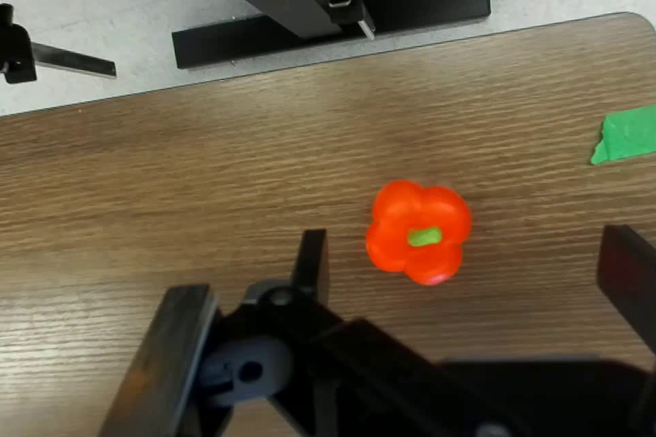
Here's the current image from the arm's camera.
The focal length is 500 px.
Measured across, the pepper at (420, 227) comes to 4.5 centimeters.
The depth of the pepper at (420, 227) is 23.8 centimeters.
